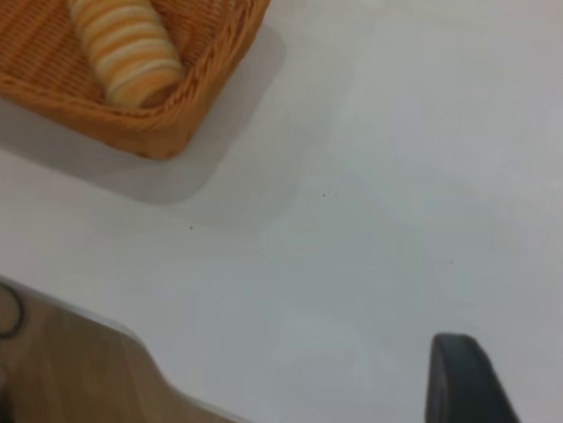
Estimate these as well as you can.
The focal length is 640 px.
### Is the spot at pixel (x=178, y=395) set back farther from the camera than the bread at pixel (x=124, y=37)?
No.

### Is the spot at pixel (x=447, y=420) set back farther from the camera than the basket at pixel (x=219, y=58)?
No.

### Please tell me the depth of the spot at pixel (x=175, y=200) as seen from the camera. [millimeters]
478 millimeters.

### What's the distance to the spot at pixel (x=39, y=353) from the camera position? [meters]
1.458 meters.

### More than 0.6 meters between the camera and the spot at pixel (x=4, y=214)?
No.

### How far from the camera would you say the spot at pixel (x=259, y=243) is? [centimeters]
46.5 centimeters.

